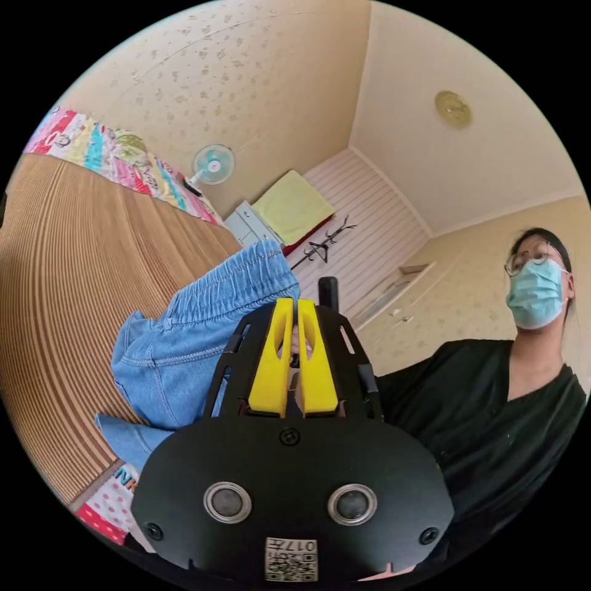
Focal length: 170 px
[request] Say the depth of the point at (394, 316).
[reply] approximately 68.3 inches
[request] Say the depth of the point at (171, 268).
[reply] approximately 20.5 inches
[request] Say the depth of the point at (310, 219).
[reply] approximately 101.9 inches
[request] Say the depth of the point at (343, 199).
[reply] approximately 110.3 inches
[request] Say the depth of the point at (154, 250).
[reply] approximately 18.7 inches
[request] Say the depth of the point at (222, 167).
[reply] approximately 50.0 inches
